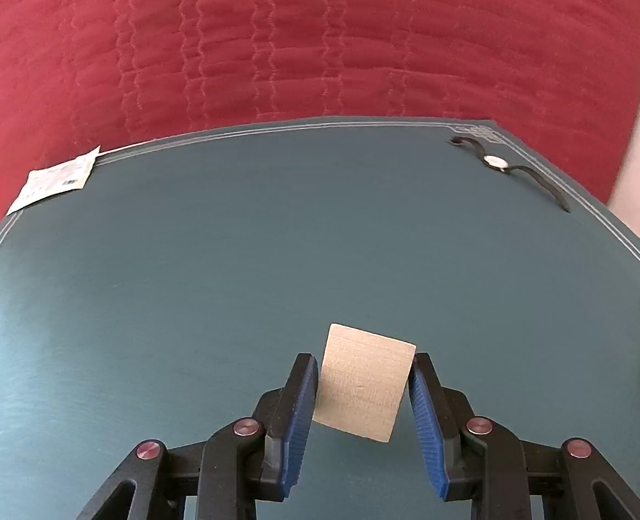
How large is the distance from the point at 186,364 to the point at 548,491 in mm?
175

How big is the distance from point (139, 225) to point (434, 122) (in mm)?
424

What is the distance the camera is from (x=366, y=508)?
11.5 centimetres

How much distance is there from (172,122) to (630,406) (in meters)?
0.588

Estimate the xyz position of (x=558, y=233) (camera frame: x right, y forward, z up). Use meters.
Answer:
(0.225, 0.263, 0.028)

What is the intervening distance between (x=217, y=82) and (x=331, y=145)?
0.657 ft

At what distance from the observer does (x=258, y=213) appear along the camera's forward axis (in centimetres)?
27.9

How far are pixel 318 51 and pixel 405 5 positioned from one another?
0.147 m

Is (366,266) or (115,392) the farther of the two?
(366,266)

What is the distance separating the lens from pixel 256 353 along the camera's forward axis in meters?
0.178

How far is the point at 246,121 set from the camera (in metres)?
0.458

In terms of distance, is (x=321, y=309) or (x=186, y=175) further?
(x=186, y=175)

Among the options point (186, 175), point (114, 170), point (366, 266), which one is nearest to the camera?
point (366, 266)

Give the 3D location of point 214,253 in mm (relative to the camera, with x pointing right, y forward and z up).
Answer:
(-78, 241, 5)

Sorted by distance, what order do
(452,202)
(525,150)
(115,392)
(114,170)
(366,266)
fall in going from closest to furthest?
(115,392), (366,266), (452,202), (114,170), (525,150)

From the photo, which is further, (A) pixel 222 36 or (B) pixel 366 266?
(A) pixel 222 36

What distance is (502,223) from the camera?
0.271 meters

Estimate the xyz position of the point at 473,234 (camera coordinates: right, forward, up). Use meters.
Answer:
(0.125, 0.257, 0.022)

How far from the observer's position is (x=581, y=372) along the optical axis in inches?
6.04

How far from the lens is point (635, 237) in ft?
0.861

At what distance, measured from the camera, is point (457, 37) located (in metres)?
0.412

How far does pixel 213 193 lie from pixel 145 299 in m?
0.133

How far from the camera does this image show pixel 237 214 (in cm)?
27.8
